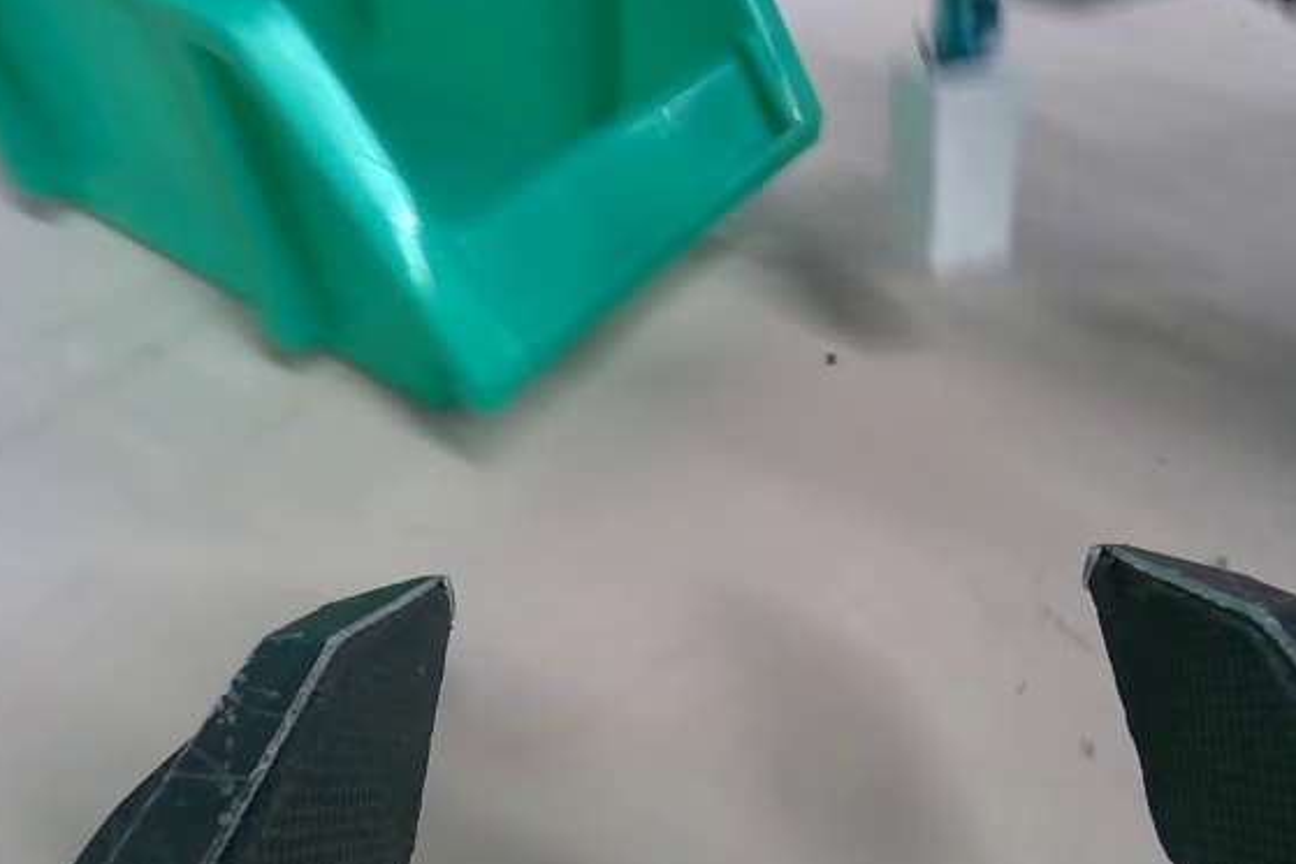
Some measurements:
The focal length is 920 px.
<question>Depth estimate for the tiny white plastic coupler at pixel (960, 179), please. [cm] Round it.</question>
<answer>18 centimeters.</answer>
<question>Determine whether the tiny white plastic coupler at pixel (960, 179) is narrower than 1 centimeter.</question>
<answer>No.</answer>
